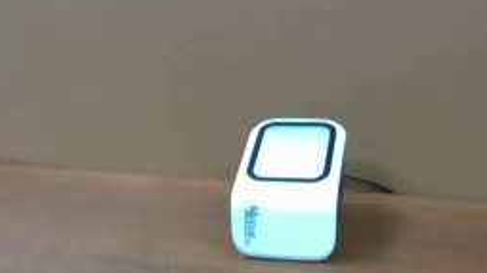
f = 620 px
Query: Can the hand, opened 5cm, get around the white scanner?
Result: No.
